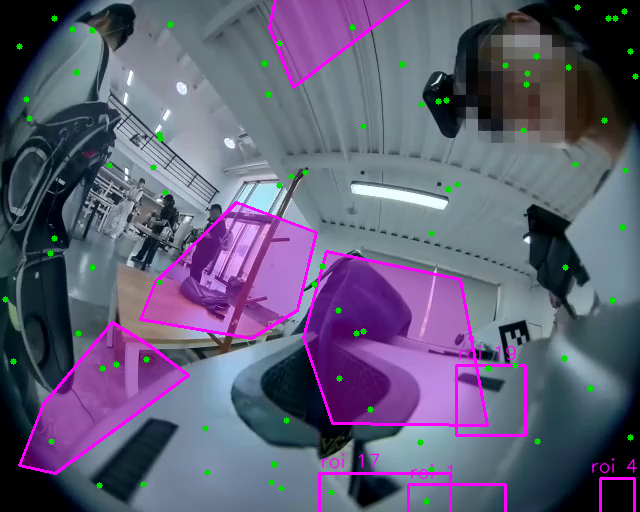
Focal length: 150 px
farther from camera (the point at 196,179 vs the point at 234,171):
The point at 234,171
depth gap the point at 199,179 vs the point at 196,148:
0.80 m
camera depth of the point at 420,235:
2.71 m
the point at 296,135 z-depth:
1.67 m
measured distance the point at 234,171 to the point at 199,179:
1.67 m
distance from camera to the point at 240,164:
5.78 m
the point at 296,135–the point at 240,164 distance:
5.83 m
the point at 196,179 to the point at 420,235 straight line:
8.49 m
